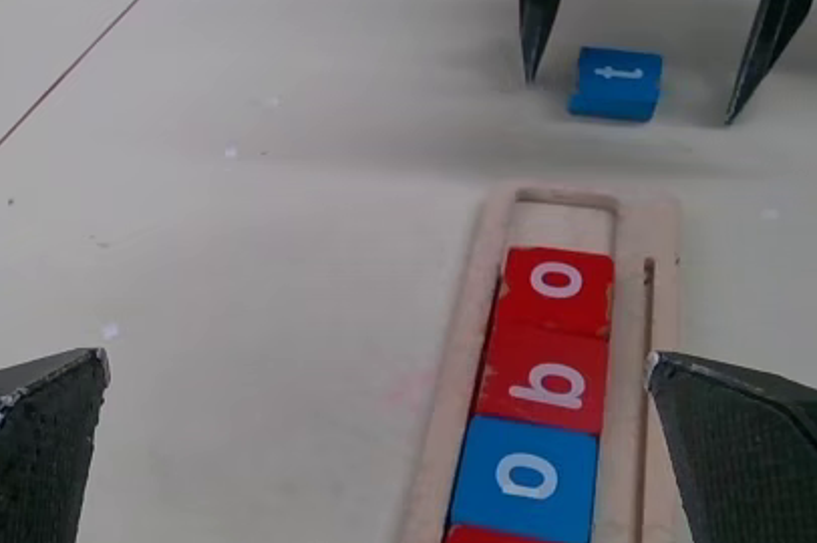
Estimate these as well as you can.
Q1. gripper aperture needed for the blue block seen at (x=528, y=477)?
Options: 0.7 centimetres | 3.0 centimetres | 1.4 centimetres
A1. 3.0 centimetres

